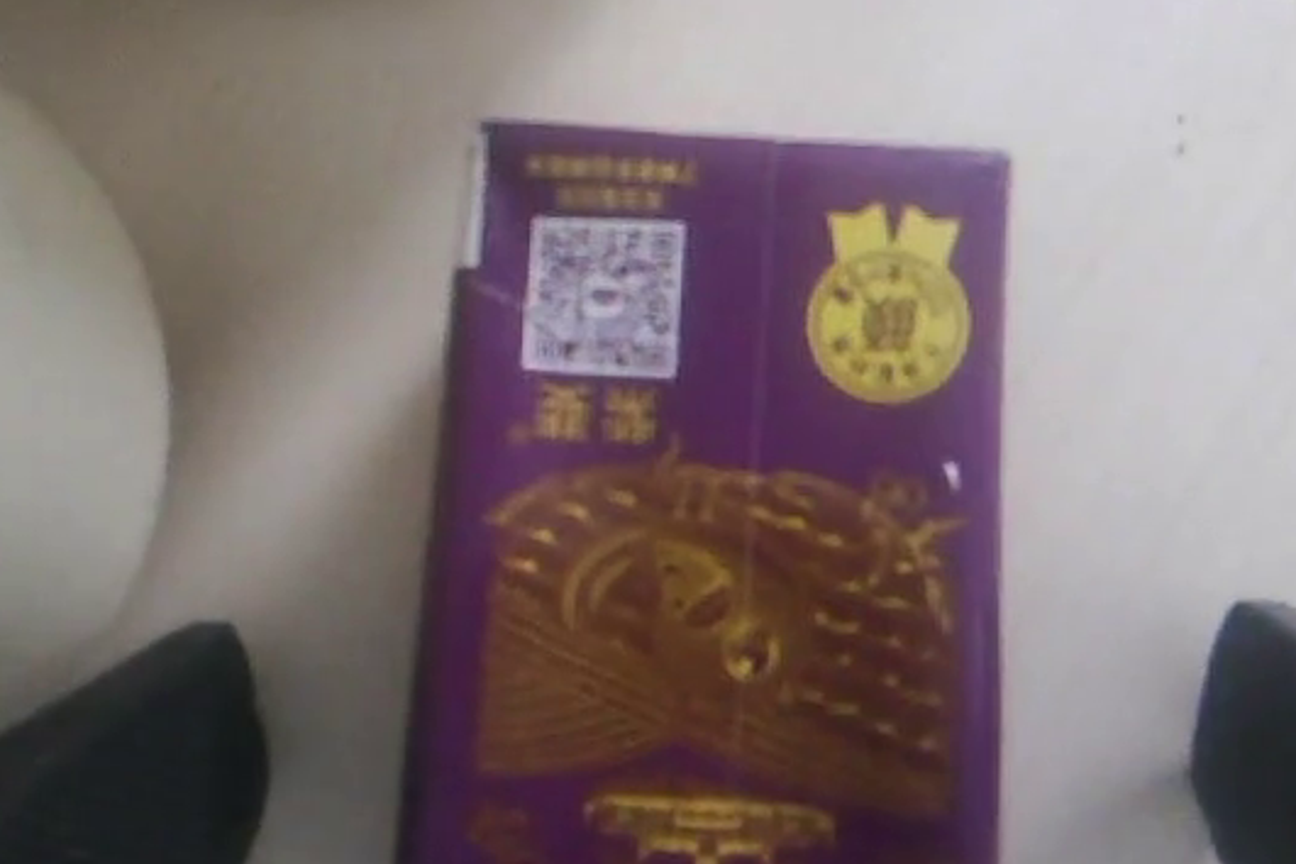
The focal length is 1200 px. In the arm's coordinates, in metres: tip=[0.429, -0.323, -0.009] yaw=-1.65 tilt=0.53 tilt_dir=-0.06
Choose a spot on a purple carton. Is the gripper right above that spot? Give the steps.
Purple carton: pixel (723, 606)
Spot straight below the gripper: (747, 798)
Gap right in the image ≈ -0.002 m
Gap up in the image ≈ 0.018 m
Image right, in the arm's axes = (cos(yaw), sin(yaw)) = (cos(-1.65), sin(-1.65)) = (-0.079, -0.997)
Image up, in the arm's axes = (-sin(yaw), cos(yaw)) = (0.997, -0.079)
Move = gap right × image right + gap up × image up = -0.002 × (-0.079, -0.997) + 0.018 × (0.997, -0.079) = (0.018, 0.001) m
Target = tip + move = (0.429, -0.323) + (0.018, 0.001) = (0.447, -0.322) m
Distance to move = √(0.018² + 0.001²) = 0.018 m
Lined up (within 0.02 m)? 0.018 < 0.02, so yes
